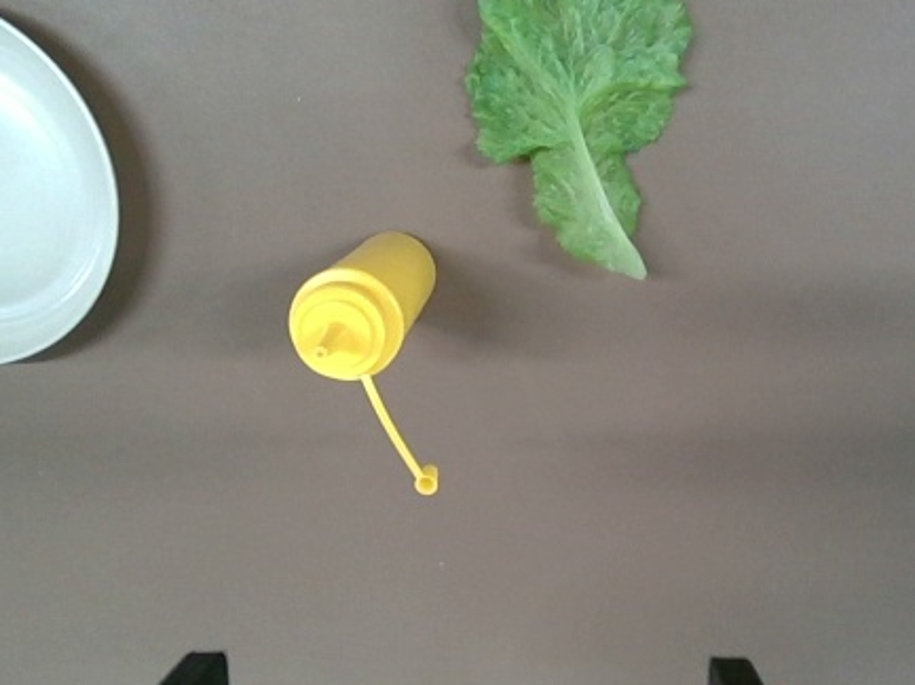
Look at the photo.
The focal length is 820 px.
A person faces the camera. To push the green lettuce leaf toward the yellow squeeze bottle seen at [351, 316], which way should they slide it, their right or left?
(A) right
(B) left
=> (A) right
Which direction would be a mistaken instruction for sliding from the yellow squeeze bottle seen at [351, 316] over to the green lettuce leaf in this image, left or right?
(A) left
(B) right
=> (A) left
